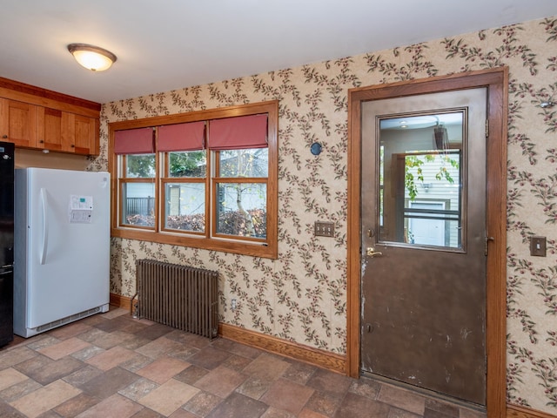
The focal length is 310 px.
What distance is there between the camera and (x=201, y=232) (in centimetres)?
338

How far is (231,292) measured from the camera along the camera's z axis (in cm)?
309

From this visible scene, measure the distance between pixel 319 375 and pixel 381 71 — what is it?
2427 millimetres

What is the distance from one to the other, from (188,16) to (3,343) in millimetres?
3221

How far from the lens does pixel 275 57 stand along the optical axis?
8.23ft

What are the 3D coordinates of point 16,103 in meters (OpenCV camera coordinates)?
(-2.68, -1.08, 3.18)

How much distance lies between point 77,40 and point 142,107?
1.37 m

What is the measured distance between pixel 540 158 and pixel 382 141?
3.17 feet

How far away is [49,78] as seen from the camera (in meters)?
3.06

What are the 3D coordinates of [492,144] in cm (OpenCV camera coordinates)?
(140, -42, 204)

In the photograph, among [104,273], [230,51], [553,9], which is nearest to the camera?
[553,9]

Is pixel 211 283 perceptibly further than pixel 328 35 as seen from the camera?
Yes

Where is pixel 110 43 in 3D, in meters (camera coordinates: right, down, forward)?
(-1.24, -1.23, 2.30)

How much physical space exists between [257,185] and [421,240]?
1546 mm

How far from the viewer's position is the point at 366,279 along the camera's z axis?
2.45 metres

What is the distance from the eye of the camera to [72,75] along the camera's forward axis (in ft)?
9.71

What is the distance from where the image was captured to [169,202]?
143 inches

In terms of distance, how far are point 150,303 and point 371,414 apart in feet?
8.18

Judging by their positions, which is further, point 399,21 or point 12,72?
point 12,72

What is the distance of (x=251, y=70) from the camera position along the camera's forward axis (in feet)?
9.15

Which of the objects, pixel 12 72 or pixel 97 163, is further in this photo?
pixel 97 163

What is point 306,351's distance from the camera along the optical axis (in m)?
2.69

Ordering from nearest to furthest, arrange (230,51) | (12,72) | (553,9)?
(553,9) < (230,51) < (12,72)
